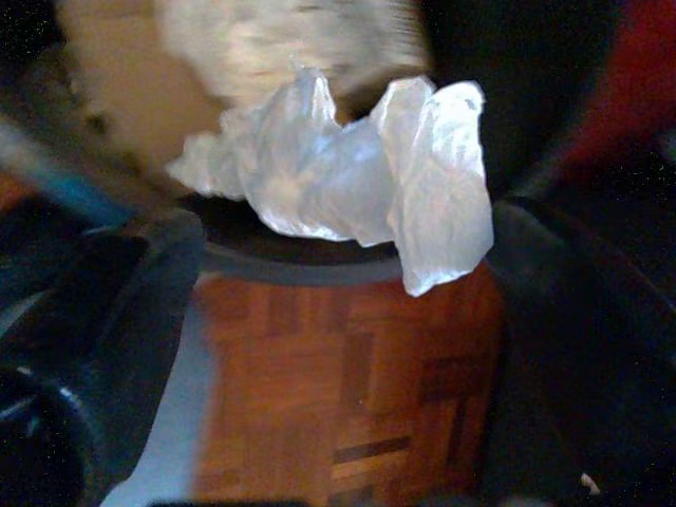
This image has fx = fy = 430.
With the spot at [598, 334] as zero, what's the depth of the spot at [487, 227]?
About 2.6 cm
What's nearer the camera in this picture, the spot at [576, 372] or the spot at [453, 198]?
The spot at [576, 372]
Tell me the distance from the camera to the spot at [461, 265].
About 9.4 cm
